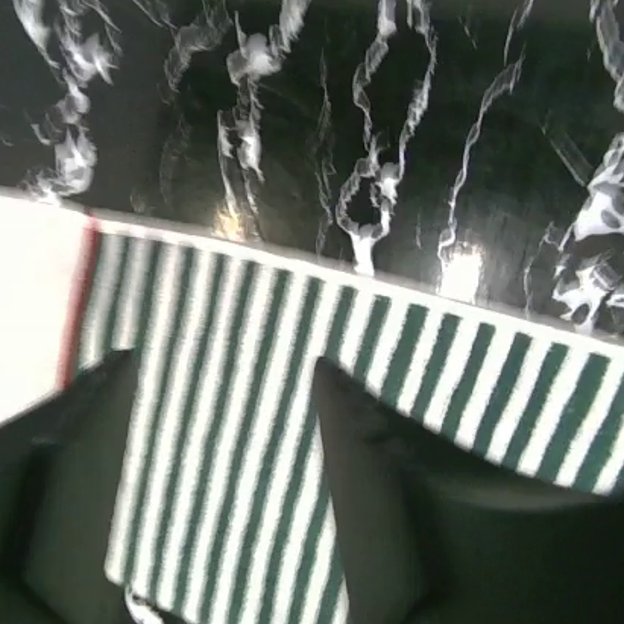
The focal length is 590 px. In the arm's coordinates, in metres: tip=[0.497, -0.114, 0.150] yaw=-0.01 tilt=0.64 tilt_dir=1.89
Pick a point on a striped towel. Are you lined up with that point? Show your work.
Striped towel: pixel (223, 520)
Spot straight below the gripper: (297, 254)
Gap right in the image ≈ -0.034 m
Gap up in the image ≈ -0.153 m
Image right, in the arm's axes = (cos(yaw), sin(yaw)) = (cos(-0.01), sin(-0.01)) = (1.000, -0.010)
Image up, in the arm's axes = (-sin(yaw), cos(yaw)) = (0.010, 1.000)
Move = gap right * image right + gap up * image up = -0.034 * (1.000, -0.010) + (-0.153) * (0.010, 1.000) = (-0.036, -0.153) m
New position = tip + move = (0.497, -0.114) + (-0.036, -0.153) = (0.461, -0.267) m
Length of the move = sqrt((-0.036)^2 + (-0.153)^2) = 0.157 m
Lined up (within 0.02 m)? 0.157 >= 0.02, so no
